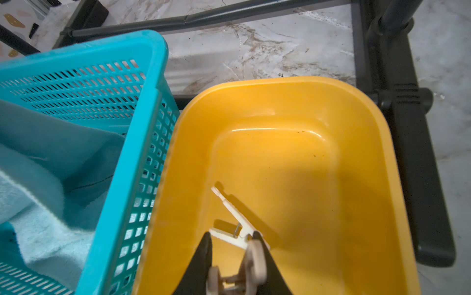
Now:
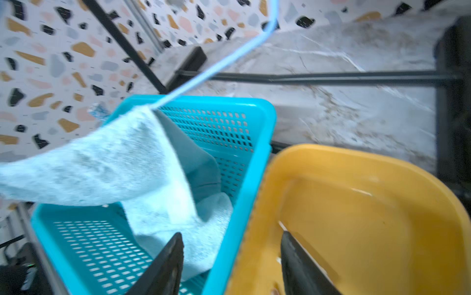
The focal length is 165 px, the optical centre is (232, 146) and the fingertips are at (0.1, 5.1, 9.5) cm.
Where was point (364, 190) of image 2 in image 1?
[294, 126]
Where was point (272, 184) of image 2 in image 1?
[188, 146]
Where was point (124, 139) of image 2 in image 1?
out of view
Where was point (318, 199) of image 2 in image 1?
[250, 150]
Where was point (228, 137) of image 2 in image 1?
[128, 103]
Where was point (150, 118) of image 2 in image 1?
out of view
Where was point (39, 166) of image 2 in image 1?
out of view
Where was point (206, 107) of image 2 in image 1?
[83, 63]
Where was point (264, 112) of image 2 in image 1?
[151, 47]
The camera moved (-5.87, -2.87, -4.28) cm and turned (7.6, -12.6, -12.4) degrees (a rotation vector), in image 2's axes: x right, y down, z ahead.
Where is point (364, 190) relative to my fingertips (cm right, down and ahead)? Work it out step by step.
Same point in image 1: (294, 126)
Lens distortion: small
With the camera's turn undone = (294, 126) rotated by (-7.6, 12.6, 12.4) degrees = (340, 166)
Parallax in x = 340 - 364 = -24 px
Pixels from centre = 340 - 232 = 108 px
Depth = (focal length * move right - pixels from centre * move ahead) / parallax = (165 * (-5.87) - 108 * (-4.28)) / (-24) = (-968.55 - (-462.24)) / (-24) = -506.31 / (-24) = 21.1 cm
Right of the camera: about 17.0 cm
Down from the camera: about 5.2 cm
Offset = (right, down, depth) - fingertips = (17.0, 5.2, 21.1) - (0.1, 5.1, 9.5) = (16.9, 0.1, 11.6) cm
Between the fingers? no
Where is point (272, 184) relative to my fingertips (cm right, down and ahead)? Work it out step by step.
Same point in image 1: (188, 146)
Lens distortion: small
With the camera's turn undone = (188, 146) rotated by (-7.6, 12.6, 12.4) degrees = (224, 162)
Parallax in x = 224 - 272 = -48 px
Pixels from centre = 224 - 232 = -8 px
Depth = (focal length * move right - pixels from centre * move ahead) / parallax = (165 * (-5.87) - (-8) * (-4.28)) / (-48) = (-968.55 - 34.24) / (-48) = -1002.79 / (-48) = 20.9 cm
Right of the camera: about 5.2 cm
Down from the camera: about 4.5 cm
Offset = (right, down, depth) - fingertips = (5.2, 4.5, 20.9) - (0.1, 5.1, 9.5) = (5.1, -0.6, 11.4) cm
Between the fingers? no
